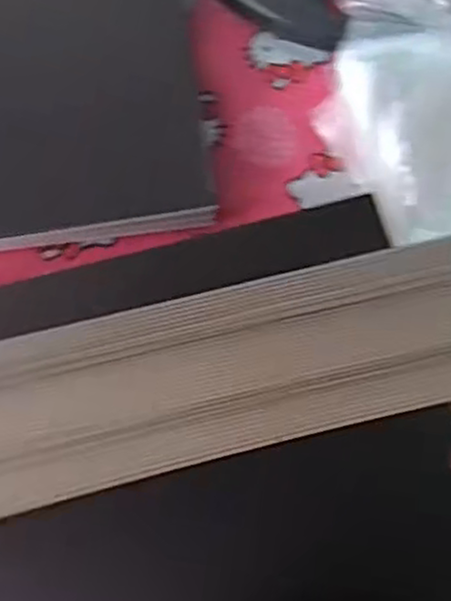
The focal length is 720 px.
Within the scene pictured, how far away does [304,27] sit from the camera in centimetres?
75.6

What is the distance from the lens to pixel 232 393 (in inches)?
9.40

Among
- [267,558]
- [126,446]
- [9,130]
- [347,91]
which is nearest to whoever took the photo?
[126,446]

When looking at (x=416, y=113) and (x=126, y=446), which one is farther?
(x=416, y=113)

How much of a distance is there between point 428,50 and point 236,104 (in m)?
0.205

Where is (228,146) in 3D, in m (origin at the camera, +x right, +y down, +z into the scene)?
(0.003, -0.160, 0.740)

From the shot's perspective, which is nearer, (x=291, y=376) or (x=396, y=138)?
(x=291, y=376)

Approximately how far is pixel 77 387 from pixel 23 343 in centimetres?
2.4

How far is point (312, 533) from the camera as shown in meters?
0.668

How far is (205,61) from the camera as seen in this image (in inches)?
29.73

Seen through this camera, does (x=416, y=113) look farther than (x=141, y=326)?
Yes

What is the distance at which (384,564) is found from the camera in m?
0.653

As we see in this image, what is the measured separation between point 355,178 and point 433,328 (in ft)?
1.575

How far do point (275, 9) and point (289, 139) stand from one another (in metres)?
0.145

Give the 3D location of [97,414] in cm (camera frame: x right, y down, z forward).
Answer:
(-4.2, 3.7, 23.8)

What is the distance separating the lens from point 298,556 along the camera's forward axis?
2.186 feet

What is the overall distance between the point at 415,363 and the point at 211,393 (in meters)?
0.069

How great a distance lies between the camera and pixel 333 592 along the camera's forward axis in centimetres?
65.8

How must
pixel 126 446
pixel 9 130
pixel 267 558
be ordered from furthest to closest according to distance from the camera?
pixel 9 130, pixel 267 558, pixel 126 446

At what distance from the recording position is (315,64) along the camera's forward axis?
2.458 ft

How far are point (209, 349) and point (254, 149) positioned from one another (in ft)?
1.731

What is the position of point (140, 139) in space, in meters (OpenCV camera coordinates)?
(-0.102, -0.194, 0.865)

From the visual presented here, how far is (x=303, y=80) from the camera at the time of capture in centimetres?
74.7
